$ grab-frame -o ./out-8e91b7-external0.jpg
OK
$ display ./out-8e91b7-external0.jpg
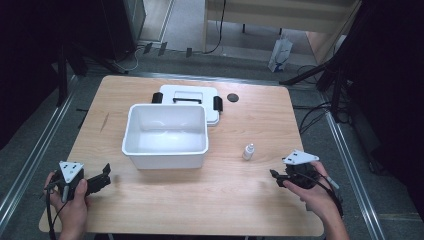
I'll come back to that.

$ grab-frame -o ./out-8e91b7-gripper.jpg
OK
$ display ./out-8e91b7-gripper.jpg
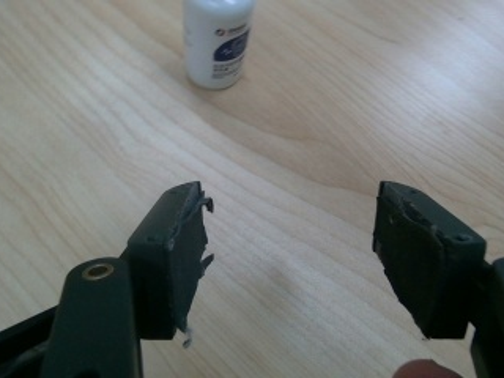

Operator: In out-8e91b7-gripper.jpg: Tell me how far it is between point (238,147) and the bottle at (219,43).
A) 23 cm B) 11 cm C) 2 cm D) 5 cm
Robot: D
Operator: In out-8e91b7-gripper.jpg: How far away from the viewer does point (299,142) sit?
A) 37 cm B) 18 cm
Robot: B
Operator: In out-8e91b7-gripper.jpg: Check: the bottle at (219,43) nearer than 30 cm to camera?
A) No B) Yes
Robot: B
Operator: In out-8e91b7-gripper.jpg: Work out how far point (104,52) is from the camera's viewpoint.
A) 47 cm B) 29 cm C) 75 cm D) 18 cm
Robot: D
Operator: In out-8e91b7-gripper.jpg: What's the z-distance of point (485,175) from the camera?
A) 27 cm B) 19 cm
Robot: B
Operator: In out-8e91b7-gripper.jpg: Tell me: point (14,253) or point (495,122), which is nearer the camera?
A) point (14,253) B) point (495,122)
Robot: A
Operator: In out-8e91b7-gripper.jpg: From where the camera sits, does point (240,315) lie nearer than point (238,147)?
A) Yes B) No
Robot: A
